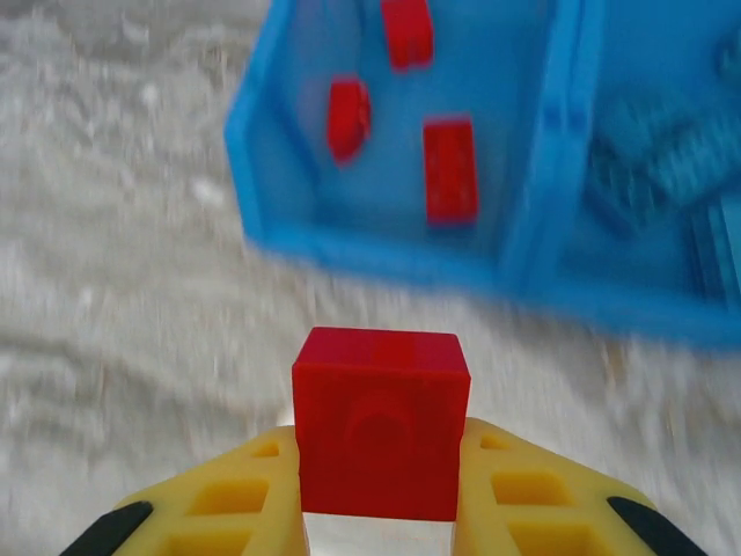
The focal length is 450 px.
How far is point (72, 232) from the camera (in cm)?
33.9
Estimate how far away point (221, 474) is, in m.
0.072
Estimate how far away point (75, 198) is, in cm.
34.8
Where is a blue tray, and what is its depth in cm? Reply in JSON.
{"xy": [347, 249], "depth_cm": 24.8}
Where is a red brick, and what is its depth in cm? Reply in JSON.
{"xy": [380, 418], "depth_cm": 7.8}
